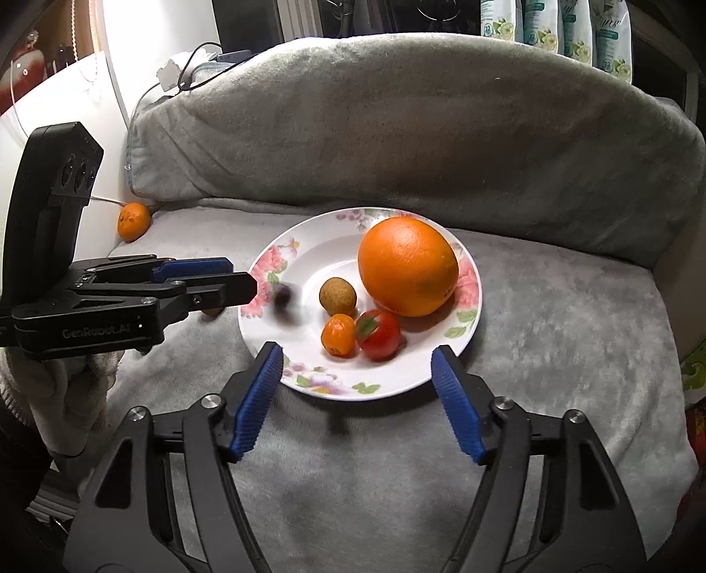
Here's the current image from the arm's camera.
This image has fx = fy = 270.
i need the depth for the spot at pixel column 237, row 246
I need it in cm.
Roughly 29.4 cm.
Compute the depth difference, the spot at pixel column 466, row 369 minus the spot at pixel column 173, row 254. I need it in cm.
Roughly -14.3 cm.
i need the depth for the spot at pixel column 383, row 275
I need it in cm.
Roughly 16.7 cm.
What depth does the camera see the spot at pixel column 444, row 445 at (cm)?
Roughly 13.1 cm.
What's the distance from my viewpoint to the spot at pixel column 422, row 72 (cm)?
Roughly 16.8 cm.
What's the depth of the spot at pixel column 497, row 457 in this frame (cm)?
Roughly 5.2 cm.
